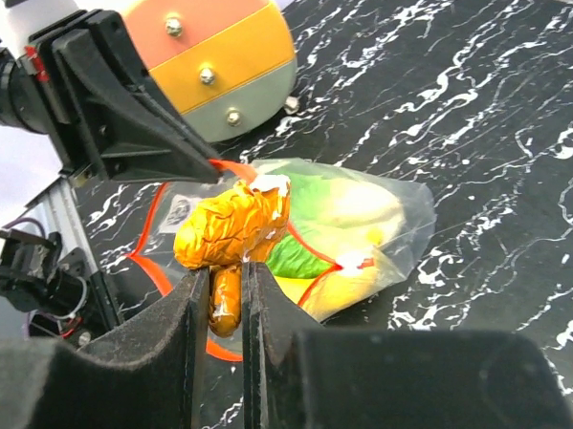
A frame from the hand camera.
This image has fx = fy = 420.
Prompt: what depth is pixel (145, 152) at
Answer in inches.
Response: 10.4 inches

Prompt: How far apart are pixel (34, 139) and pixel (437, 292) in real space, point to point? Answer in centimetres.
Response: 71.4 centimetres

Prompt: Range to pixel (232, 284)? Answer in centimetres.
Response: 14.2 centimetres

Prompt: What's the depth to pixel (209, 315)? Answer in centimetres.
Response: 13.6 centimetres

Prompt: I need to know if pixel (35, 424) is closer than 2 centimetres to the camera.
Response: no

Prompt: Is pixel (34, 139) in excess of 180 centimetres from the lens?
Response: no

